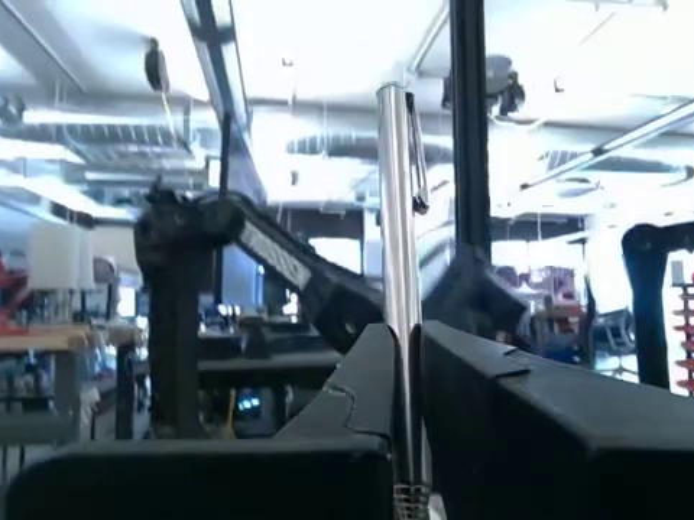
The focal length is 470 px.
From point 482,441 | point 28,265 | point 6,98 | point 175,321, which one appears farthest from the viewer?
point 6,98

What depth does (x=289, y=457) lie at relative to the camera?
3.5cm

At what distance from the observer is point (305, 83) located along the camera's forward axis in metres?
3.917

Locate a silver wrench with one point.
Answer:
[399, 260]

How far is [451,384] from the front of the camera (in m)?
0.078

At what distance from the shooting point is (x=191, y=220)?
489mm

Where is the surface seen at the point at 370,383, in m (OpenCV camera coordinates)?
(0.004, 0.019, 0.074)

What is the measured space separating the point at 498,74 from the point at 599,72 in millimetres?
852

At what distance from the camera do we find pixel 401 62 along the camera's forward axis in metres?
3.668

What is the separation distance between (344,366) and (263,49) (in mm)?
3839

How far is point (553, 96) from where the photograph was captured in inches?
163.37

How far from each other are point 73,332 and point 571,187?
466.8cm

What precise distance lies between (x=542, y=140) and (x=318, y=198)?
2.356 m

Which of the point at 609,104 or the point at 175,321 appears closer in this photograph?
the point at 175,321

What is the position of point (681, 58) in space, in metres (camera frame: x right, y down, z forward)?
(2.695, -1.625, 3.606)

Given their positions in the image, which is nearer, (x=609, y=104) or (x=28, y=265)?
(x=28, y=265)

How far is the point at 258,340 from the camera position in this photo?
3.799 ft

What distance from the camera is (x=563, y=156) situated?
4.687 meters
